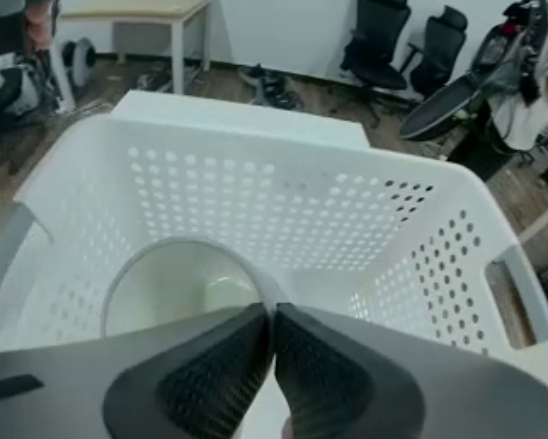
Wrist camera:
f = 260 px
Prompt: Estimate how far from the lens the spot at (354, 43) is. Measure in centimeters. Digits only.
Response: 172.2

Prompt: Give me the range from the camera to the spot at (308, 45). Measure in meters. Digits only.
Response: 1.958

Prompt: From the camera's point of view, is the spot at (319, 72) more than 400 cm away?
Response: Nope

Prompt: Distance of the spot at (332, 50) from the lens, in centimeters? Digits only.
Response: 198.8

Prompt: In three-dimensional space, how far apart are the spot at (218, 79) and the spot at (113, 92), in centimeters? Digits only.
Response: 91.1

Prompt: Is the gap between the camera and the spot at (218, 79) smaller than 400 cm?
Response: Yep

